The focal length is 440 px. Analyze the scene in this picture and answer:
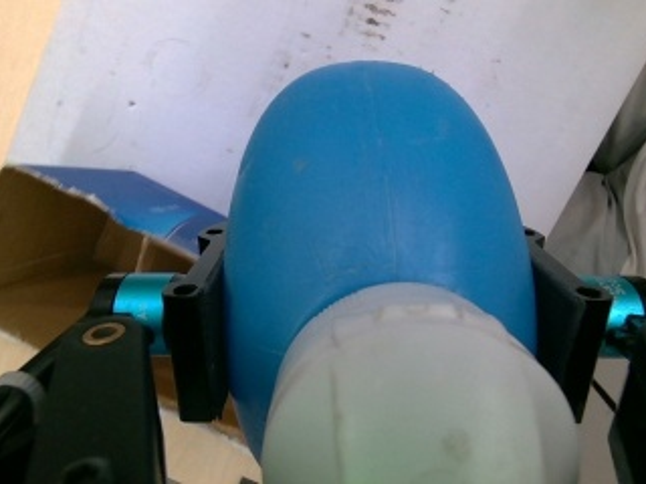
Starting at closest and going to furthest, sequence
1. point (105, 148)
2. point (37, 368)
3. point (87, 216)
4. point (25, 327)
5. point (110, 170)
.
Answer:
point (37, 368) < point (25, 327) < point (110, 170) < point (87, 216) < point (105, 148)

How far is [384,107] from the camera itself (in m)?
0.09

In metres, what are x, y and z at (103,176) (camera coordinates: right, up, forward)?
(-0.166, 0.050, 0.333)

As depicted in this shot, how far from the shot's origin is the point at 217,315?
88 millimetres

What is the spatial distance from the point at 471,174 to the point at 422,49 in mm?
353

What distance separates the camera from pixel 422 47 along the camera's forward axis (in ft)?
1.29

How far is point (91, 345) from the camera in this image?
0.07 m

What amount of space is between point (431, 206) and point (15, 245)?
32.7cm

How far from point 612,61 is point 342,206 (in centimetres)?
43.4

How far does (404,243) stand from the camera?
0.255ft

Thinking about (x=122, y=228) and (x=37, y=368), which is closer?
(x=37, y=368)

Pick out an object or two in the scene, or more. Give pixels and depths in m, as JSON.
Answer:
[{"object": "box", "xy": [51, 265], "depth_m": 0.364}, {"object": "bottle", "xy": [374, 202], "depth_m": 0.080}]

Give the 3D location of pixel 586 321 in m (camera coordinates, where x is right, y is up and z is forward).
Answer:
(0.048, -0.015, 0.079)

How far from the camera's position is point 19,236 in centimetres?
30.7

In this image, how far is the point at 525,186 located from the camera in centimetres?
41.1

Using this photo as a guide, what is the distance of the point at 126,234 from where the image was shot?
0.43m

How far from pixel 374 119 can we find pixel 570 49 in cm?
40.1

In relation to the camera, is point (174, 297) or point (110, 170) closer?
point (174, 297)
